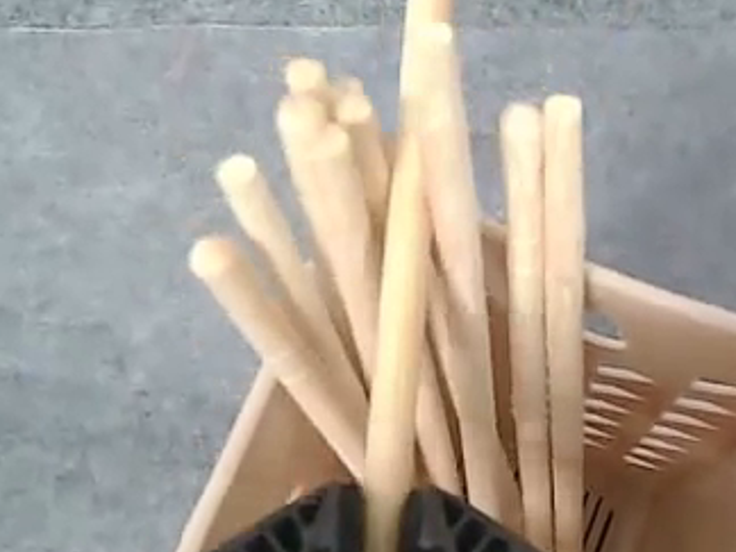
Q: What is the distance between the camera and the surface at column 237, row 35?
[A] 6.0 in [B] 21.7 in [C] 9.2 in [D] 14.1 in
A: D
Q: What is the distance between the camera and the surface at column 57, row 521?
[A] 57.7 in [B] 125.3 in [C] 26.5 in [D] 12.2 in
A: D
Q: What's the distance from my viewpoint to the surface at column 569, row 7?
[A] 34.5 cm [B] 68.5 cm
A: A
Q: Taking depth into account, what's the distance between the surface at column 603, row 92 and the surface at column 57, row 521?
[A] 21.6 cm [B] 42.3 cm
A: A
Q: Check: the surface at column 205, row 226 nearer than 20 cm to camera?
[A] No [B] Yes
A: A
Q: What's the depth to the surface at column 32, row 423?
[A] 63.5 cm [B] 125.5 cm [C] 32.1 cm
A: C
